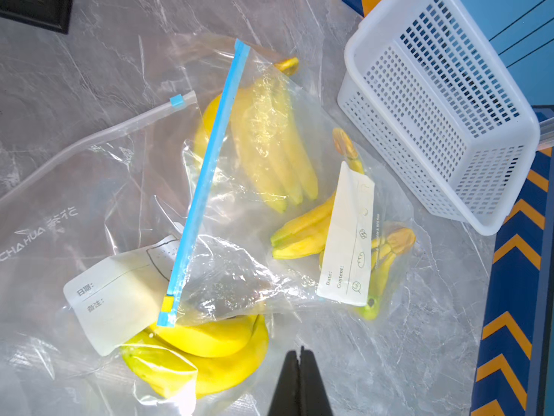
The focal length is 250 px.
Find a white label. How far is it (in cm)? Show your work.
Pixel: (344, 279)
Edges: (340, 301), (365, 175)
Apparent span = √((365 − 340)² + (301 − 175)²) = 128 px
Actual span ≈ 13.9 cm
Distance from the camera = focal length × actual span / apparent span = 250 × 13.9 / 128 = 27.1 cm
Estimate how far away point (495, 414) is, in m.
0.500
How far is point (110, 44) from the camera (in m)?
0.326
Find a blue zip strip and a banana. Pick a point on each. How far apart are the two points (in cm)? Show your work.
Blue zip strip: at (166, 318), depth ≈ 23.4 cm
Banana: at (214, 339), depth ≈ 25.5 cm
Gap in the image plane ≈ 4.6 cm
Depth gap = 25.5 − 23.4 = 2.1 cm
Straight-line distance = √(gap in the image plane² + depth gap²) = √(4.6² + 2.1²) = 5.1 cm
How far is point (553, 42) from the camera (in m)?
0.442
